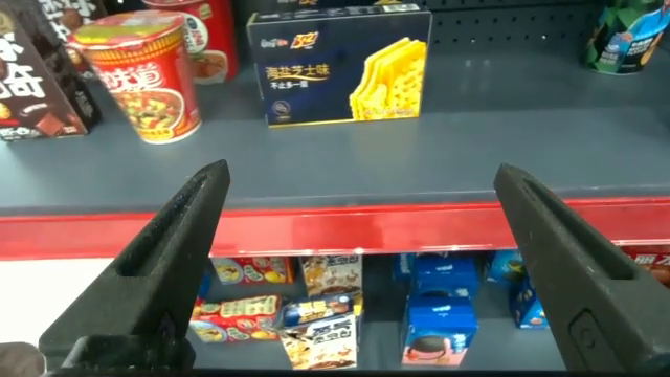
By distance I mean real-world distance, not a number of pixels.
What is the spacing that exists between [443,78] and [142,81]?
0.312 m

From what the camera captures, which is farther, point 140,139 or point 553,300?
point 140,139

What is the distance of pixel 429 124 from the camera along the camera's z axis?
338mm

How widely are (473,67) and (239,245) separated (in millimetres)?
347

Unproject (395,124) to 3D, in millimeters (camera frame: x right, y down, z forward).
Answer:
(54, -63, 338)

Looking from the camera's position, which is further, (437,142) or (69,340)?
(437,142)

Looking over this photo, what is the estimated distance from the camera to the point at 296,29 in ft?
0.914

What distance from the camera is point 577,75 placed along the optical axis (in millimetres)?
403

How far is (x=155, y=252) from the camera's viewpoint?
0.085 meters

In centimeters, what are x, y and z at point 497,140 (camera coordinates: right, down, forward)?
(14.5, -4.4, 31.7)

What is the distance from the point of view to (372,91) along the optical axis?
1.049ft

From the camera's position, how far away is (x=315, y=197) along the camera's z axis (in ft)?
0.870

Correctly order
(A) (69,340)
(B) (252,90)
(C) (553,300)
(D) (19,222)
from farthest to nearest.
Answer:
(B) (252,90) > (D) (19,222) > (C) (553,300) > (A) (69,340)

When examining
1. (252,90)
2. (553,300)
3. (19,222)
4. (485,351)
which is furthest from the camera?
(485,351)

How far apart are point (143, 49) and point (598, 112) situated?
0.418 m

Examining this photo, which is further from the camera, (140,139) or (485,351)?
(485,351)

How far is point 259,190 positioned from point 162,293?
19.8cm

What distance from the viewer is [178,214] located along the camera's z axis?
0.316 ft

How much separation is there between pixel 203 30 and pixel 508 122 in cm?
32.0

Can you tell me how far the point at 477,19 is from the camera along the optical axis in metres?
0.432

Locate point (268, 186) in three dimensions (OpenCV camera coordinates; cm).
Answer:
(-5.6, -0.2, 27.4)

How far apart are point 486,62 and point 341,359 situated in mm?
451

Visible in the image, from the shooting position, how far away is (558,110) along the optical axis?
1.149 feet
